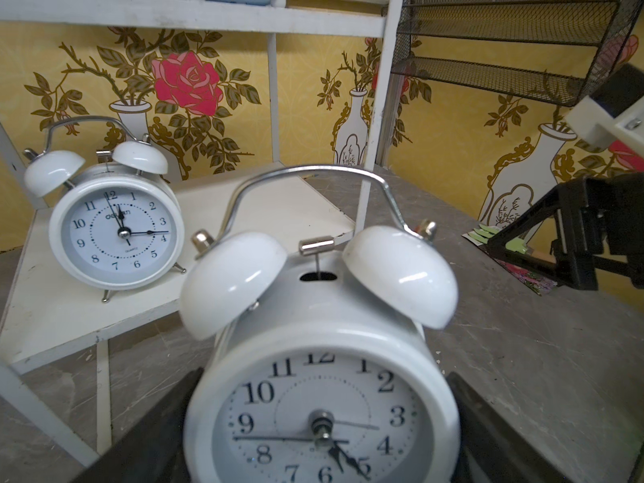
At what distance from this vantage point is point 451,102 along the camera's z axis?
0.683 metres

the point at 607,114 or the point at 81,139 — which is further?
the point at 81,139

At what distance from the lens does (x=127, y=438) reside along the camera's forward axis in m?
0.065

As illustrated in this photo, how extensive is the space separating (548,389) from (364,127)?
2.381 feet

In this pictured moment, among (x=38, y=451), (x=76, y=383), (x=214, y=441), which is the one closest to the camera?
(x=214, y=441)

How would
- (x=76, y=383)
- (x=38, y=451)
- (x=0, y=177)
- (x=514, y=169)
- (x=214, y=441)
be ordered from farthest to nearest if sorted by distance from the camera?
(x=514, y=169), (x=0, y=177), (x=76, y=383), (x=38, y=451), (x=214, y=441)

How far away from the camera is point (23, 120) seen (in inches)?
16.66

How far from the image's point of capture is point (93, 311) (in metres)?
0.193

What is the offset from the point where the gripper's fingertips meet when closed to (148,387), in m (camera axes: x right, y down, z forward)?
(-0.198, 0.110, 0.215)

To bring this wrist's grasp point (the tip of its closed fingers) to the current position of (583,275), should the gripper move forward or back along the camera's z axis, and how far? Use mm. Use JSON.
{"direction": "forward", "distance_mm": 65}

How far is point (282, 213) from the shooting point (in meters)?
0.302

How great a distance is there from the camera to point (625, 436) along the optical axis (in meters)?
0.307

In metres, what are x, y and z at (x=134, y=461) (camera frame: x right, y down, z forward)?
(-0.042, 0.046, 0.061)

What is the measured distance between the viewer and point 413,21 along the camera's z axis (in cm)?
68.2

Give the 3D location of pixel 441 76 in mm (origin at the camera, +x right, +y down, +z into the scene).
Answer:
(291, -377, 653)

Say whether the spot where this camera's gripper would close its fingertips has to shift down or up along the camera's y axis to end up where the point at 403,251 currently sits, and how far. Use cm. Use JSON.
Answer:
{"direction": "up", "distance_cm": 4.5}

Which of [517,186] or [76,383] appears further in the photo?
[517,186]

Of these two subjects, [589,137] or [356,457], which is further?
[589,137]

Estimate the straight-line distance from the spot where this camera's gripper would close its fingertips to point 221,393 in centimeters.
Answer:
4.1

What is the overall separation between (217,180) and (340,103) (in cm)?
52.4

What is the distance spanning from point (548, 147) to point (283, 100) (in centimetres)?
58.2

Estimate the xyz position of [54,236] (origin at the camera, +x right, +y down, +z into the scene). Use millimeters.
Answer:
(-158, -3, 156)

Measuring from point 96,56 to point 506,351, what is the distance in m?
0.762

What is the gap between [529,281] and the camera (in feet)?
1.590

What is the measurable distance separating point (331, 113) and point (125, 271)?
0.682 m

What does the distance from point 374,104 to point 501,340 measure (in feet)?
1.184

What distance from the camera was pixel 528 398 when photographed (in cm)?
33.2
